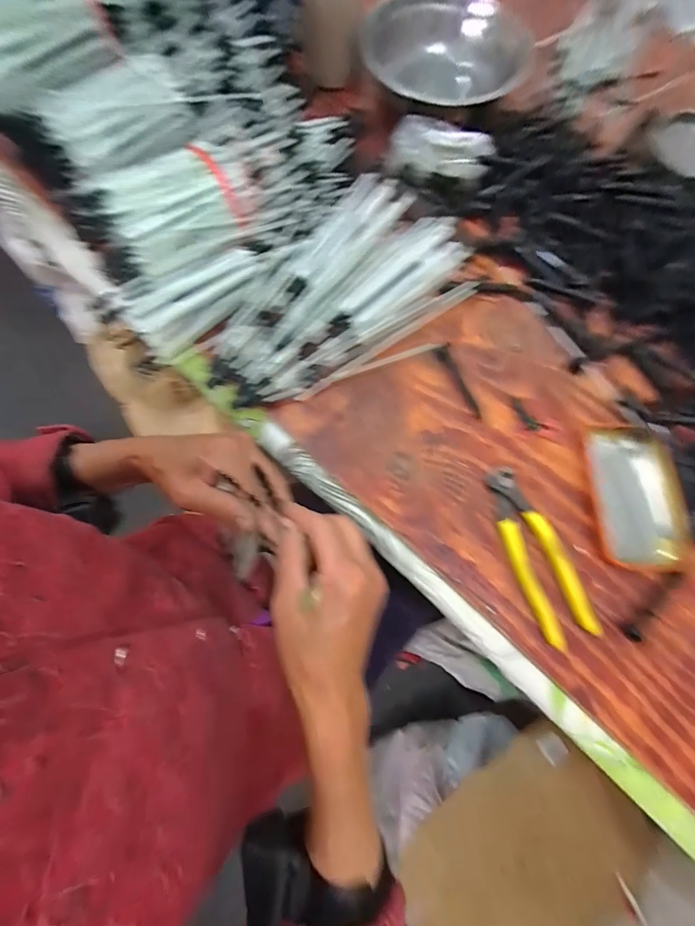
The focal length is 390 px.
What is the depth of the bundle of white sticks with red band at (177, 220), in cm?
41.5
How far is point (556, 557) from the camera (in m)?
0.371
